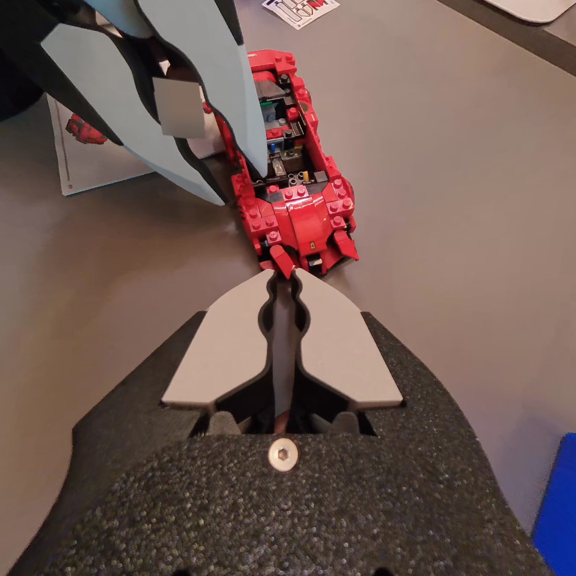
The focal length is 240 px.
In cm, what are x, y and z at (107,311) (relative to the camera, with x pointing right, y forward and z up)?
(-10.9, 14.6, -1.4)

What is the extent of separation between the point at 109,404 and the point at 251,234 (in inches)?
4.13

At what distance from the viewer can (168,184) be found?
17.8cm

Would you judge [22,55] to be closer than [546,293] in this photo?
Yes

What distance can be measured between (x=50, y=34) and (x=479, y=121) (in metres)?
0.29

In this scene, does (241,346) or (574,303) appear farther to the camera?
(574,303)

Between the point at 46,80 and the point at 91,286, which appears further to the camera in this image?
the point at 91,286

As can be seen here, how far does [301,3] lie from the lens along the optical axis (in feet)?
0.83

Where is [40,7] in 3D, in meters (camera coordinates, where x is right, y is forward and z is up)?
(-0.095, 0.093, 0.108)

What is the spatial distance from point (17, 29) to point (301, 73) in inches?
7.80

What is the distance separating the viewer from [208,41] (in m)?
0.10

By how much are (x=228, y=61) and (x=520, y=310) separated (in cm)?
21.4

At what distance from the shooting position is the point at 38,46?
9.9 cm

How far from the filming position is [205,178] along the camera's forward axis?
0.13 m

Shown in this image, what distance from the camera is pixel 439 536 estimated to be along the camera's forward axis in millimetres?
40

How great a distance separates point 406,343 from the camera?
14.5cm

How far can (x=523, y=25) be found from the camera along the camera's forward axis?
25.8cm

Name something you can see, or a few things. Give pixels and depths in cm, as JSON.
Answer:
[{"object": "white instruction booklet", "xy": [93, 162], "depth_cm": 18.1}, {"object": "sticker sheet", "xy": [301, 10], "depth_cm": 25.1}]
